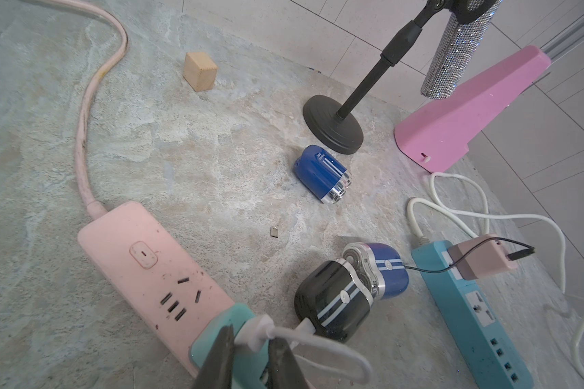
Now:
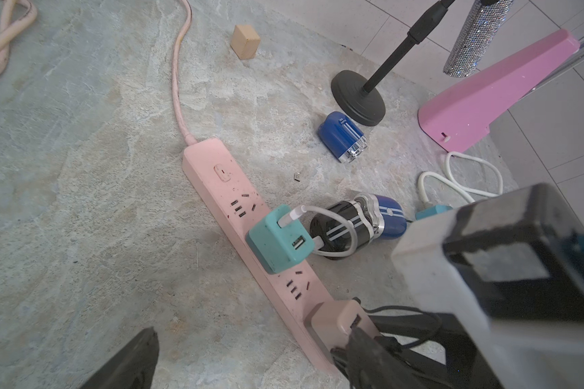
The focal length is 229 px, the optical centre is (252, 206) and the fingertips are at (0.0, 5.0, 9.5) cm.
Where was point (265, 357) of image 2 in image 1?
out of view
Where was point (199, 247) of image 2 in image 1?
[138, 375]
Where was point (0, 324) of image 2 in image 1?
out of view
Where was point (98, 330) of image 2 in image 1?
out of view
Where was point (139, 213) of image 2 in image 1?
[36, 341]
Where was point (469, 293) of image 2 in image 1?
out of view
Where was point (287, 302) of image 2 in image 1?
out of view
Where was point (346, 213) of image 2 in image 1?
[338, 279]
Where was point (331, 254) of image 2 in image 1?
[326, 342]
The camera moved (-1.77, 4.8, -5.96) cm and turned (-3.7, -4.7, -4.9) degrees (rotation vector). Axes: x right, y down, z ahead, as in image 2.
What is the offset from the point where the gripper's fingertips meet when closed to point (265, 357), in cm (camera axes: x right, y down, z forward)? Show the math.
In image 1: out of view, so can't triangulate
Depth ≈ 19.1 cm
Right of the camera ≈ 1.0 cm
Down from the camera ≈ 11.8 cm
Offset = (right, down, depth) - fingertips = (1.0, 11.8, 19.1) - (0.0, 5.0, 9.5) = (1.0, 6.8, 9.6) cm
If I closed now, would that point be between the fingertips? no
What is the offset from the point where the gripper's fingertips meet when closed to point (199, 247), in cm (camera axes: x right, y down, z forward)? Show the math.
In image 1: (138, 375)
Lens distortion: small
Without the rotation = (138, 375) rotated by (3.7, 4.7, 4.9) degrees = (153, 339)
Disparity in y = 339 - 247 = 92 px
Pixels from centre = 339 - 206 = 133 px
Depth = (focal length × move down - pixels from centre × move ahead) / disparity = (229 × 4.8 - 133 × (-5.96)) / 92 = (1099.2 - (-792.68)) / 92 = 1891.88 / 92 = 20.6 cm
Right of the camera ≈ -4.8 cm
Down from the camera ≈ 3.5 cm
Offset = (right, down, depth) - fingertips = (-4.8, 3.5, 20.6) - (0.0, 5.0, 9.5) = (-4.8, -1.5, 11.1) cm
If I closed now, would that point be between the fingertips? no
